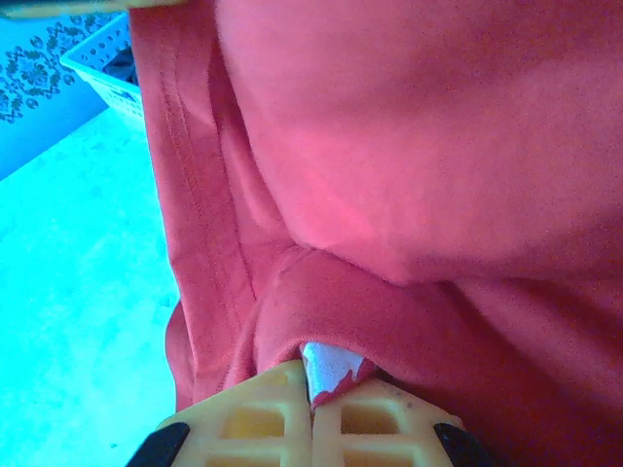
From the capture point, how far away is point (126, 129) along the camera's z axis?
503mm

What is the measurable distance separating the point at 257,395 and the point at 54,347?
0.34 metres

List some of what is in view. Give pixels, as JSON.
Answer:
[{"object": "t-shirt", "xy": [409, 195]}]

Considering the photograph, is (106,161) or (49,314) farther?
(106,161)

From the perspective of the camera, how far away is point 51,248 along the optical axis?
1.335 ft

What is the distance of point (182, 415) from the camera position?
67mm

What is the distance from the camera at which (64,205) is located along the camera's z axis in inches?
17.47

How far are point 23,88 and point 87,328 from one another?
391mm

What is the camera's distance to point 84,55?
19.60 inches

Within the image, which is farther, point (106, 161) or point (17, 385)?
point (106, 161)

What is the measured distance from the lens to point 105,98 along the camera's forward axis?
52.3 cm

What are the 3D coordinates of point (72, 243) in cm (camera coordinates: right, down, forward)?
(-25.3, 0.6, 40.2)

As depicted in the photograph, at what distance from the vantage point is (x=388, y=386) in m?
0.07

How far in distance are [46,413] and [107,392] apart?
2.09 inches

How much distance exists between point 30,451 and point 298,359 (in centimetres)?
30.9

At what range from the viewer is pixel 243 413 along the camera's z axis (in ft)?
0.23

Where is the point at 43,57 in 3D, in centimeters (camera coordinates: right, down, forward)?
(-36.4, -24.4, 51.3)

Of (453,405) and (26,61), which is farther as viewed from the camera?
(26,61)
